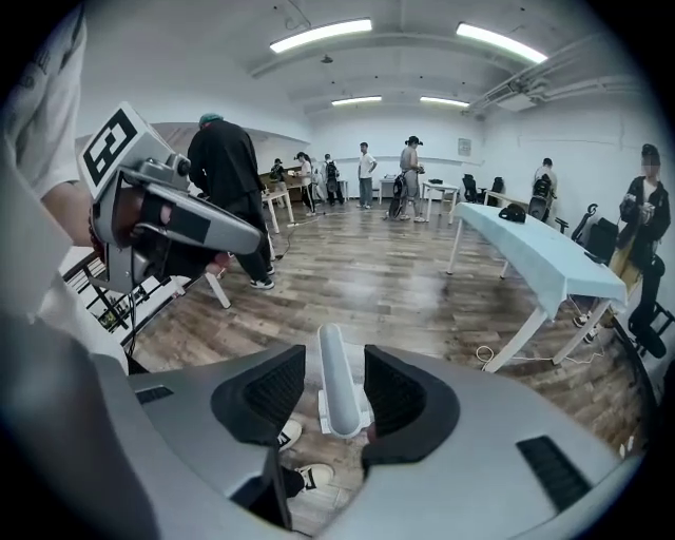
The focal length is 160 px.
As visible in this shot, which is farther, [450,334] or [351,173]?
[351,173]

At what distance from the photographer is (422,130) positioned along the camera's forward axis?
3.606 metres

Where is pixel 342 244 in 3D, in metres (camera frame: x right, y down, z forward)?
(0.095, -0.358, 2.351)

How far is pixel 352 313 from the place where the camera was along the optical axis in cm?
123.4

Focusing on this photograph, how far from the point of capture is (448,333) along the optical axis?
962mm

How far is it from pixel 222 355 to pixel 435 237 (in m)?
3.008

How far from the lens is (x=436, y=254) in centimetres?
186.3

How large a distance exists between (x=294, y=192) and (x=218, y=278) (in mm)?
4943

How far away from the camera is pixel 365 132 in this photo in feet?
13.522

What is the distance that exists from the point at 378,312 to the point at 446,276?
913 millimetres

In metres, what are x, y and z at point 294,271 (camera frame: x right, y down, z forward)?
(-0.482, 0.040, 1.839)

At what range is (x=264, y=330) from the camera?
115.7 cm

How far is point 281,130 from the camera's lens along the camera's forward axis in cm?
318.7

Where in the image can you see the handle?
[341, 406]

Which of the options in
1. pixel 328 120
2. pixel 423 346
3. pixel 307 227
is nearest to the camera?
pixel 423 346

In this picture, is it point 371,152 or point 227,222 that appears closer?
point 227,222

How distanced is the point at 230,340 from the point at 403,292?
1524 mm

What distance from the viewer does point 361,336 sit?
3.446ft
